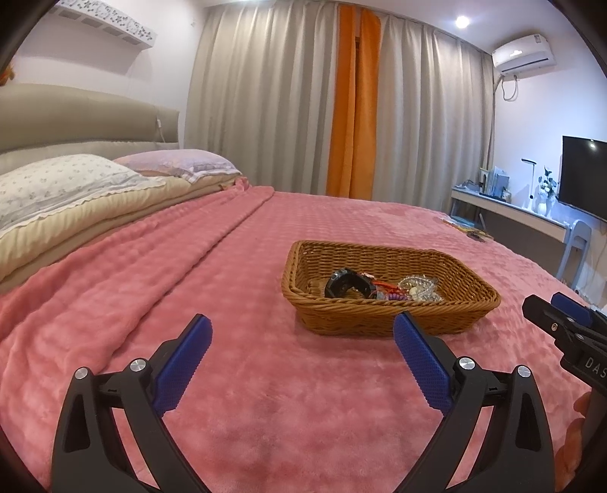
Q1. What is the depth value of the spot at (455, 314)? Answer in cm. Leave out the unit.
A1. 22.0

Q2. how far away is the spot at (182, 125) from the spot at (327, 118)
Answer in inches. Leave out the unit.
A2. 52.7

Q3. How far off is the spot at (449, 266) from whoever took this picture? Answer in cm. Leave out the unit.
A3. 35.1

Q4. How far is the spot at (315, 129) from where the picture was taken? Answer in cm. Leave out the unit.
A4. 179.9

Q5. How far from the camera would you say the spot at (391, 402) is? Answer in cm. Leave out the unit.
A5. 16.4

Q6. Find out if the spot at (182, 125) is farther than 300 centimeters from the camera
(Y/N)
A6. N

